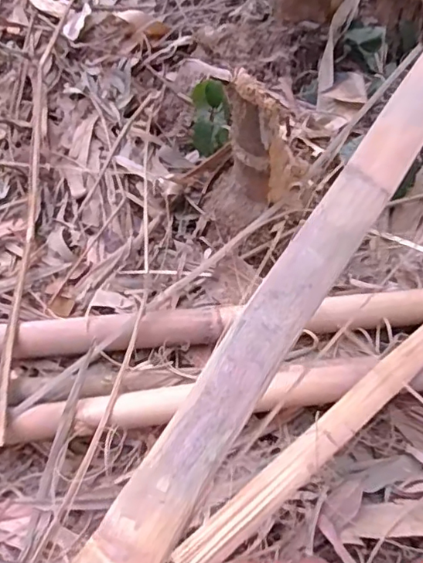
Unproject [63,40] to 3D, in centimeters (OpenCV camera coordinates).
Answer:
(-32.9, -53.5, 119.2)

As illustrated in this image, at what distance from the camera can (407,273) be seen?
0.78m

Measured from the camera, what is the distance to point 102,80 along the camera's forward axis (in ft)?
3.75

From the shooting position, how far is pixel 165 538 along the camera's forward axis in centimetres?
22.8

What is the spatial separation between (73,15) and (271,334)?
1215 millimetres

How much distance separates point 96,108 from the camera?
1.08 meters

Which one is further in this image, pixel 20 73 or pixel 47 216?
pixel 20 73

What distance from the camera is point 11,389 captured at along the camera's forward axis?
0.68m

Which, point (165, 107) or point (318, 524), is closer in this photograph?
point (318, 524)

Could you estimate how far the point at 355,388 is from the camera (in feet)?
1.99

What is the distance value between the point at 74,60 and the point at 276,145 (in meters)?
0.69

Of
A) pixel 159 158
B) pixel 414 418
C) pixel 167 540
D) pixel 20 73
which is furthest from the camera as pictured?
pixel 20 73

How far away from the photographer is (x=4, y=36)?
1214 millimetres

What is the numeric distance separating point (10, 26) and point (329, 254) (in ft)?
4.00

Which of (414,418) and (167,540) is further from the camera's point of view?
(414,418)

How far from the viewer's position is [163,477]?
237mm

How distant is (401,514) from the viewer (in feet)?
1.90

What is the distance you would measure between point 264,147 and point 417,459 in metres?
0.41

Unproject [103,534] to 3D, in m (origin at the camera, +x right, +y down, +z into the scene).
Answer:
(-0.044, 0.102, 0.230)

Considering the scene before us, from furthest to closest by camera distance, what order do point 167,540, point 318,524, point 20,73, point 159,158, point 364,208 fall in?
point 20,73
point 159,158
point 318,524
point 364,208
point 167,540

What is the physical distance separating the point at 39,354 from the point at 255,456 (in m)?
0.31

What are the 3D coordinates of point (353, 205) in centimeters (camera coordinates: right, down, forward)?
(7.6, -4.1, 29.3)

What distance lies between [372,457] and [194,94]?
0.65 meters
